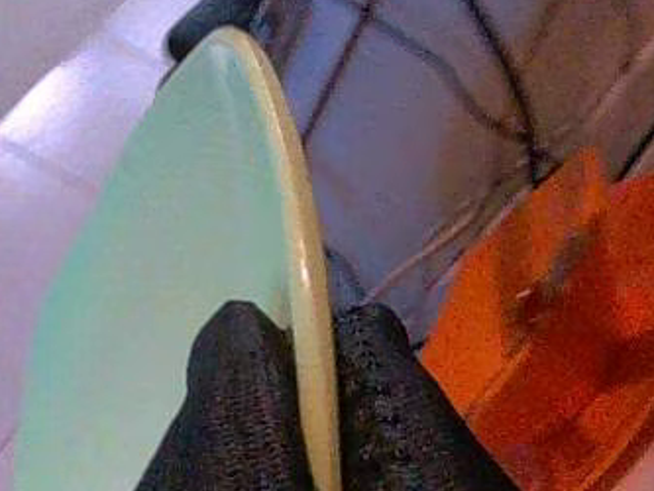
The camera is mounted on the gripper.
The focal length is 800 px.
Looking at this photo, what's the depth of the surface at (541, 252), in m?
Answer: roughly 0.455 m
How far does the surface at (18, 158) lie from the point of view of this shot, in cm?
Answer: roughly 103.0 cm
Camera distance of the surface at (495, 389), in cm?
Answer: roughly 33.3 cm
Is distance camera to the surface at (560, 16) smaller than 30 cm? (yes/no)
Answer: no
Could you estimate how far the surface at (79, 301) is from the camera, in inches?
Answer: roughly 9.1 in
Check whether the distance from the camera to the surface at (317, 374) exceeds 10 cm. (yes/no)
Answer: no
